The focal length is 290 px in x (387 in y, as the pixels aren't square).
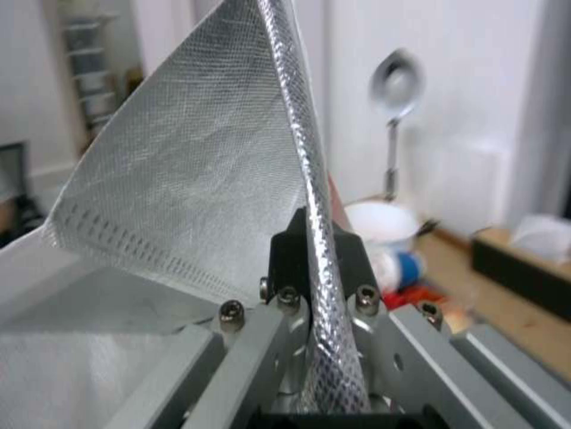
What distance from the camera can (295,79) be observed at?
0.125 meters

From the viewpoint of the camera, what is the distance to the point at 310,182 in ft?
0.379
